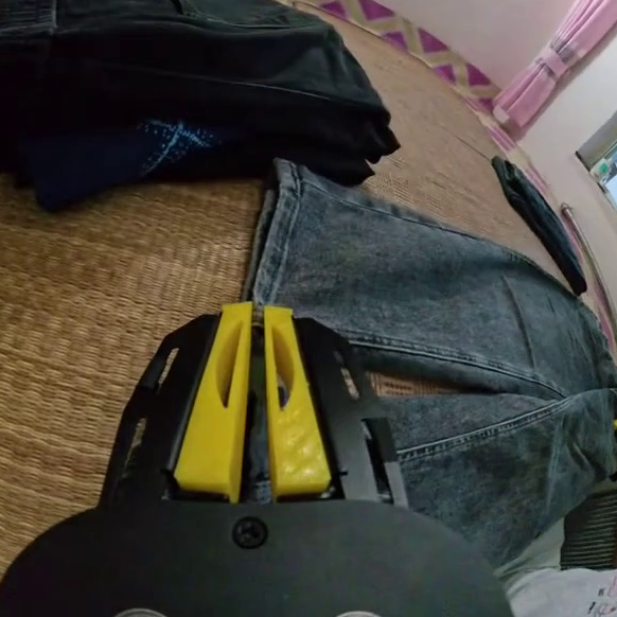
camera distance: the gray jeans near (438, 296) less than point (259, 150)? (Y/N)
N
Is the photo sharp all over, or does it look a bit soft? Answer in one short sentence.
The photo looks a bit soft, with fine detail smeared.
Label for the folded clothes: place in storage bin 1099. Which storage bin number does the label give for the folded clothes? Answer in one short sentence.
The label gives storage bin 1099.
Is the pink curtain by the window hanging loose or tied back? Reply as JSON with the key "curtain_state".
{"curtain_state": "tied back"}
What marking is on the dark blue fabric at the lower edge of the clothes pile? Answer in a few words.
Light blue speckled, cross-like marking
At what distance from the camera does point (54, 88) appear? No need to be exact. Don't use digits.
Eighty-five millimetres
